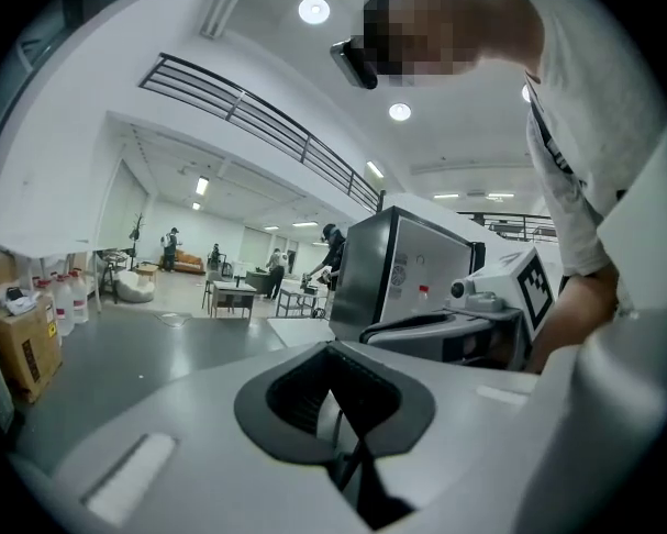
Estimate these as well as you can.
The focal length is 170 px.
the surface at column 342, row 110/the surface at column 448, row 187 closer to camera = The surface at column 342, row 110.
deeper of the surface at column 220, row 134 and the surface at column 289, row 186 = The surface at column 289, row 186.
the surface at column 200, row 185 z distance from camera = 2.74 m.
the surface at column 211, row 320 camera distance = 2.04 m.
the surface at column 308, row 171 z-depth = 2.88 m.
